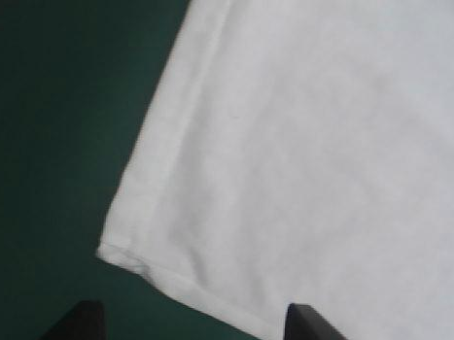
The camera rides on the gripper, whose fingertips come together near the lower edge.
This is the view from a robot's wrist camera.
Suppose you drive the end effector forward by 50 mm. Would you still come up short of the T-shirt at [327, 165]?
Yes.
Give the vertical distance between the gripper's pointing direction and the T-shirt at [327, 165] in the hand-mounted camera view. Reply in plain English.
From the hand camera's perspective, the T-shirt at [327, 165] is offset from the gripper centerline by 15 mm up.
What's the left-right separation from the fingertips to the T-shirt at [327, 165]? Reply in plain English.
The sideways correction needed to align the end effector with the T-shirt at [327, 165] is 61 mm right.
